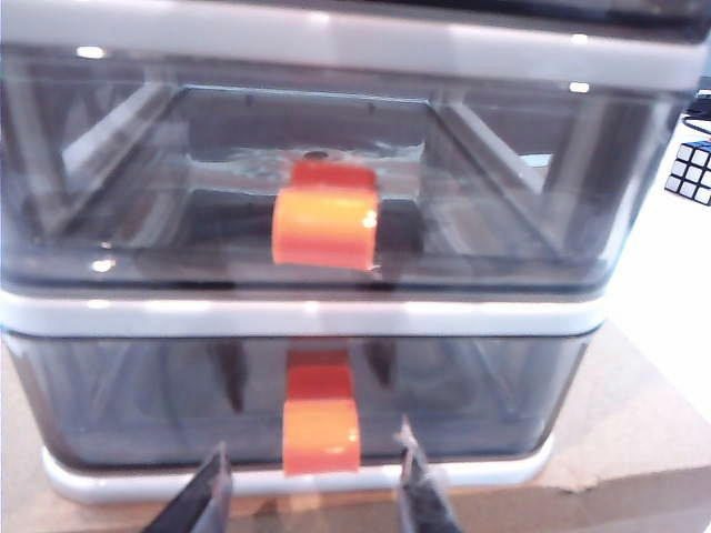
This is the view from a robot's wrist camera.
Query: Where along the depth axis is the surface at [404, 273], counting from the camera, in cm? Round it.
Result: Around 10 centimetres.
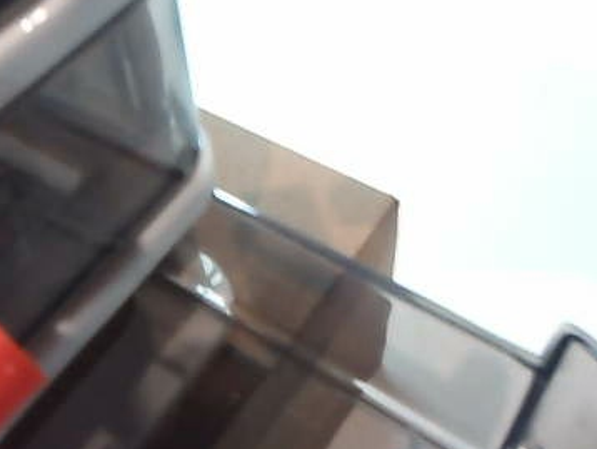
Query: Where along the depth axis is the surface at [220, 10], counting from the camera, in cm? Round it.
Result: Around 39 centimetres.
